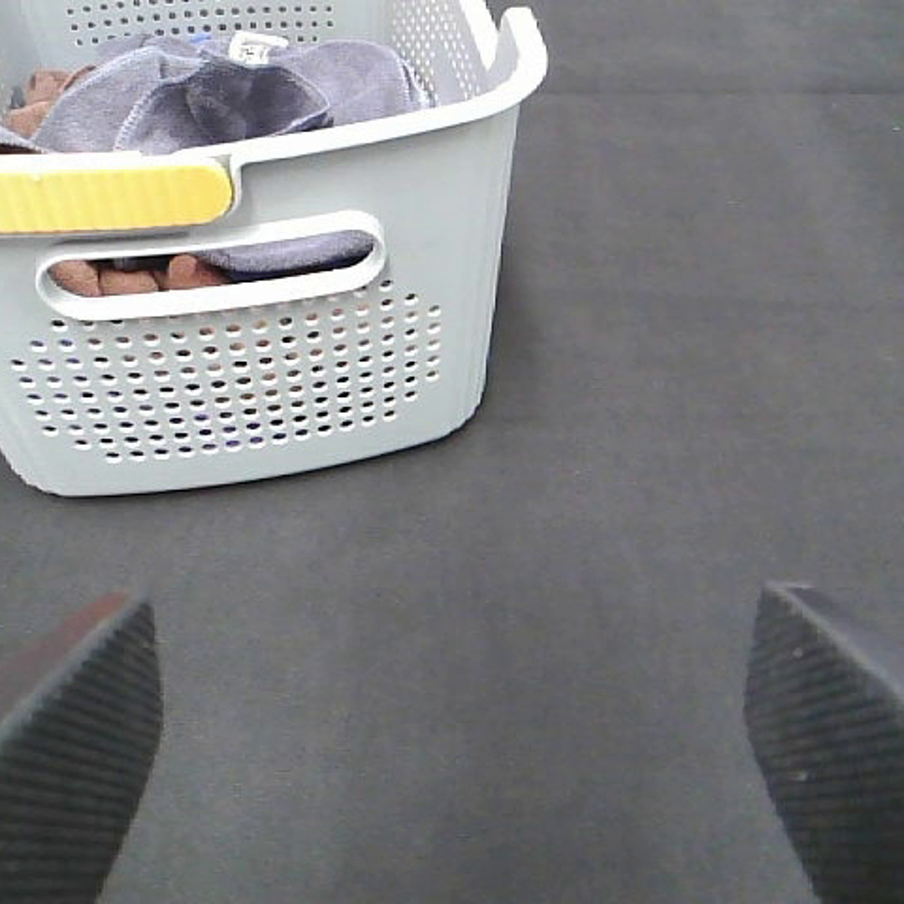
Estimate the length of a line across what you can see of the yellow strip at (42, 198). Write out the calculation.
Physical span ≈ 2.0 cm
Edge pixels: (42, 232), (43, 172)
Span in the image = √((43 − 42)² + (232 − 172)²) = 60 px
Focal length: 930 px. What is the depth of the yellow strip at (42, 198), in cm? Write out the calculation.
Depth = focal length × physical span ÷ span in the image = 930 × 2.0 ÷ 60 = 31.0 cm
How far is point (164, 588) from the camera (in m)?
0.409
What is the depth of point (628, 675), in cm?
38.8
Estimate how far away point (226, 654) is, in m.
0.389
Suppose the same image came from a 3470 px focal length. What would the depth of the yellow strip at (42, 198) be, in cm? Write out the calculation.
Depth = focal length × physical span ÷ span in the image = 3470 × 2.0 ÷ 60 = 115.7 cm
